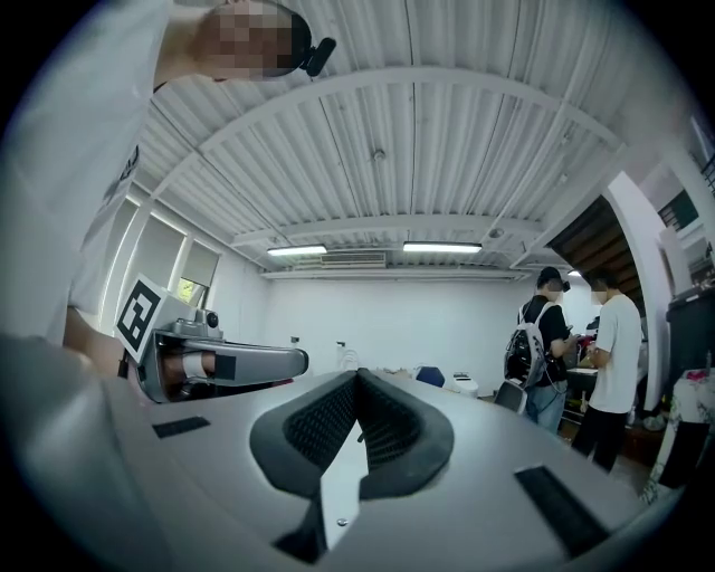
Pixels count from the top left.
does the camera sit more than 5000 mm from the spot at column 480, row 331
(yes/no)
no

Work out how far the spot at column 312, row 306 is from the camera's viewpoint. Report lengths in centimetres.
384.2 cm

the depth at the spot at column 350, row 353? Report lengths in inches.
125.7 in

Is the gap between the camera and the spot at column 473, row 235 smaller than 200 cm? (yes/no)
no

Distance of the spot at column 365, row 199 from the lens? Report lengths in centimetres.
202.8 cm

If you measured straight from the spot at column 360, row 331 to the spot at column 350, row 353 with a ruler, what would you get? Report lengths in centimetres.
51.1 cm

